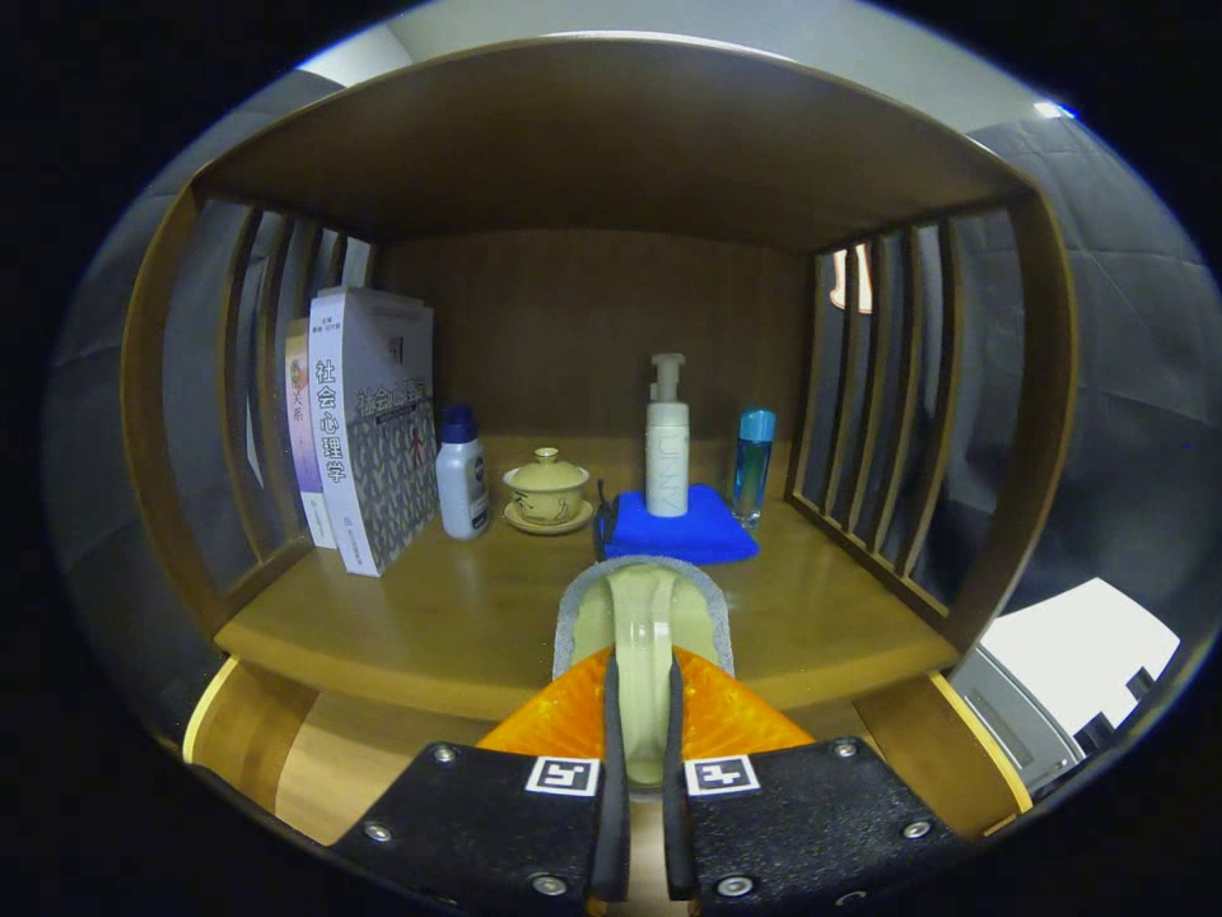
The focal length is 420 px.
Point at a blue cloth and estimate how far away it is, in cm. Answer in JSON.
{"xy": [700, 536], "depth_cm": 36.1}
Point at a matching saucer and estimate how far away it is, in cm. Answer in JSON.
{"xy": [587, 507], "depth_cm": 41.3}
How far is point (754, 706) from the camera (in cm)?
9.0
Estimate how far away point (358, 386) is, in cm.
24.6
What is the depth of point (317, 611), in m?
0.225
